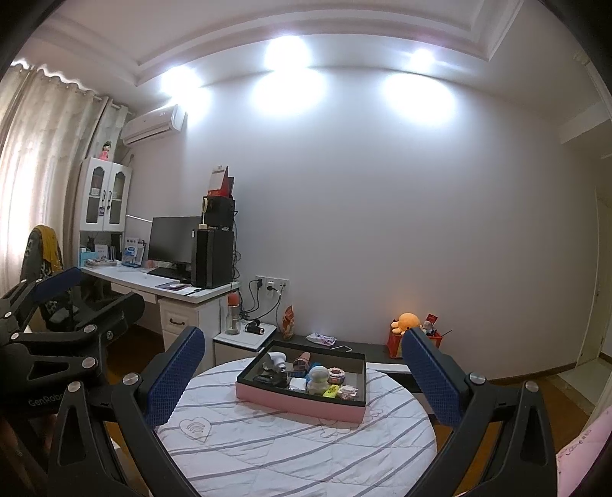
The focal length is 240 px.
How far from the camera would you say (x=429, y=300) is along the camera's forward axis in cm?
145.2

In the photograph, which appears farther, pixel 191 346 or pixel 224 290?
pixel 224 290

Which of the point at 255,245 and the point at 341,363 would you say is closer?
the point at 341,363

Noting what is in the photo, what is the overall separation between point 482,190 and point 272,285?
1737mm

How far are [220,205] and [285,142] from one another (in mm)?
682

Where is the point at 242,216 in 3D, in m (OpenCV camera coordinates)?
(-0.431, -0.339, 1.681)

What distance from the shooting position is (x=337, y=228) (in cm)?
155.1

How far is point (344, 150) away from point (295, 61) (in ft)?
3.181

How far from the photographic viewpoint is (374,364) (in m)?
1.241

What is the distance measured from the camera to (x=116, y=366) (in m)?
1.328

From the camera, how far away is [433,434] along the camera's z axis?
33.0 centimetres

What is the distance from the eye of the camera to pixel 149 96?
1.696 meters

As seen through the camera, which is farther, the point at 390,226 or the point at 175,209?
the point at 175,209

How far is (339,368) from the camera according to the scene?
583mm

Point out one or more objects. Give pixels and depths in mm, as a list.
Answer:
- tray (298, 403): 425 mm

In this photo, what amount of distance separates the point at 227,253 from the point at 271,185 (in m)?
0.572

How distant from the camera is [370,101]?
143.9 centimetres

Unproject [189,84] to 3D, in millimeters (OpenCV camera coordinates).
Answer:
(-1125, -1784, 1665)
